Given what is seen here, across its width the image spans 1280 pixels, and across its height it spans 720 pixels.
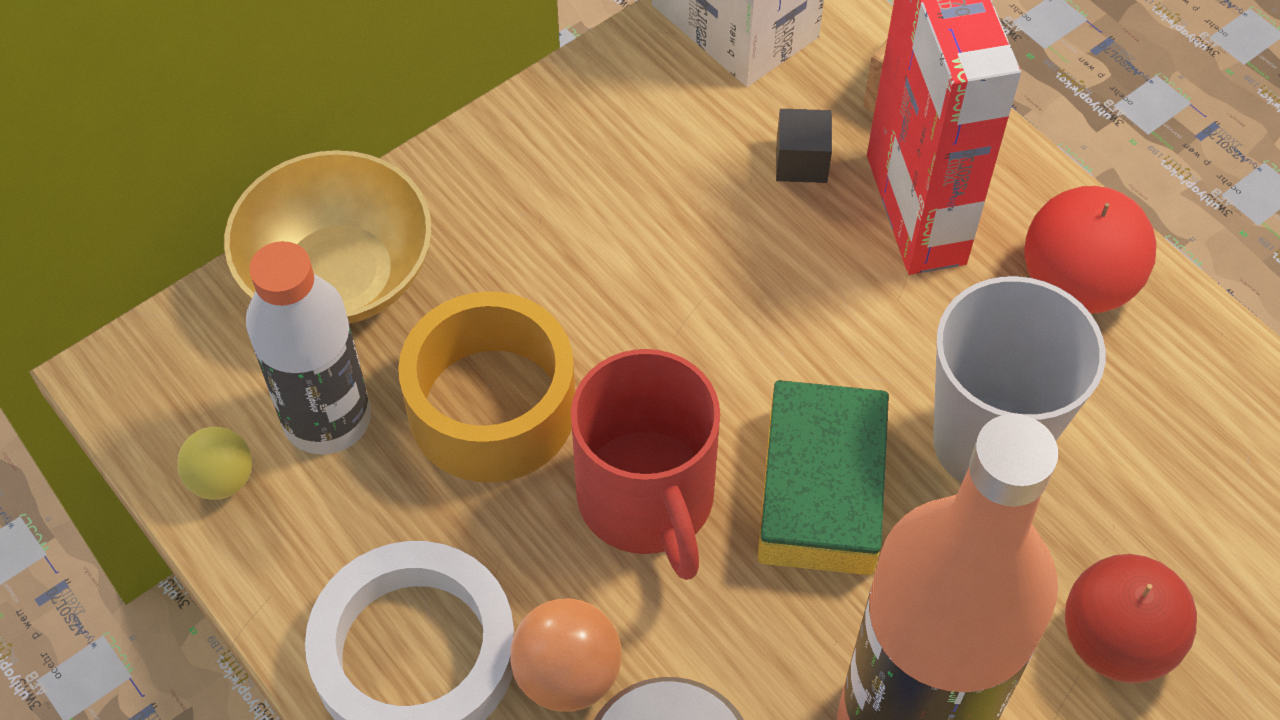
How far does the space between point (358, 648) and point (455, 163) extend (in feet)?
1.053

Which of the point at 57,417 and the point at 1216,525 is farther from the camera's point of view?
the point at 57,417

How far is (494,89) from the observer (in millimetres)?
1129

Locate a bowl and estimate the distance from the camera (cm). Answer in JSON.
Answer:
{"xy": [336, 225], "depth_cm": 106.9}

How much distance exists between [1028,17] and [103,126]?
133.1 centimetres

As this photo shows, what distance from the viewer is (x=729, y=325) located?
1038mm

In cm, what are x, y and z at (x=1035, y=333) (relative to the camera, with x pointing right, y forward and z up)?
(21.3, 95.5, 1.4)

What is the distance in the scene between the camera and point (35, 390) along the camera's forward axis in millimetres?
1517

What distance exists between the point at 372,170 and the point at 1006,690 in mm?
492

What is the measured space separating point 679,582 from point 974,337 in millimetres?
207

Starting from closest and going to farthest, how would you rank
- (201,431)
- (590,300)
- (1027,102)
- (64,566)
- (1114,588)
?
(1114,588), (201,431), (590,300), (64,566), (1027,102)

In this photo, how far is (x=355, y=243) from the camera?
1063 mm

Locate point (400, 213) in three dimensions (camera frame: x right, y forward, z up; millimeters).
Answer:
(-142, 1054, 87)

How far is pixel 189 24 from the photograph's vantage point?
1.334m

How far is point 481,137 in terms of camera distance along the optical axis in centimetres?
110.9

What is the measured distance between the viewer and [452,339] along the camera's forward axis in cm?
100.4

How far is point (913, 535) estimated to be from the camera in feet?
2.413

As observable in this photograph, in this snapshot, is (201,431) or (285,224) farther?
(285,224)
